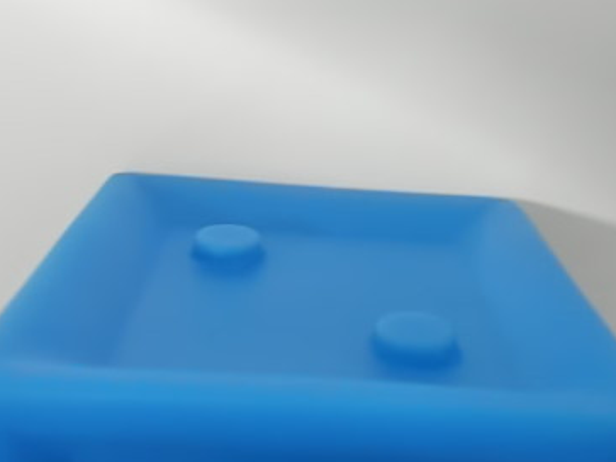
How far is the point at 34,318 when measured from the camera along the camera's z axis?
81 millimetres

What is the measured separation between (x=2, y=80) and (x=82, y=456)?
0.183 ft

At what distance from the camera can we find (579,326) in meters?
0.09

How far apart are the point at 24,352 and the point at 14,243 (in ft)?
0.14

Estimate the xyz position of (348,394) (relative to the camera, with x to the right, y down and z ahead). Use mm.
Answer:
(3, 14, 74)

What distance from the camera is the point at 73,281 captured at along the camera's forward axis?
89 mm

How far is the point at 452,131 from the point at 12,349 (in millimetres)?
61

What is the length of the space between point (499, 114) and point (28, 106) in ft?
0.20

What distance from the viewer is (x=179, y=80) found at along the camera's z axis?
0.358ft

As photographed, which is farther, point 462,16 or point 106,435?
point 462,16

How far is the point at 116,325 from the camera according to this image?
8.3cm

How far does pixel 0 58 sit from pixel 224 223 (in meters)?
0.04

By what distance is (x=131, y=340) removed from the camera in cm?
8.1

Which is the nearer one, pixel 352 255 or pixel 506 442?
pixel 506 442

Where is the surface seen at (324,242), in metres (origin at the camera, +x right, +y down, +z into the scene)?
(0.002, 0.001, 0.108)

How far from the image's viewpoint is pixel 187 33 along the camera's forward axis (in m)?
0.11

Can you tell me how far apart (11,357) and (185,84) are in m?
0.05

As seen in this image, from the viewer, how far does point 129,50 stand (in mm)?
108

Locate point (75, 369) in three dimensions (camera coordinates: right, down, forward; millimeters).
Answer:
(-20, 12, 75)

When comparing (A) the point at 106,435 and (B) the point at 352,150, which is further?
(B) the point at 352,150

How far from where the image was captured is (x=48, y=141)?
4.40 inches
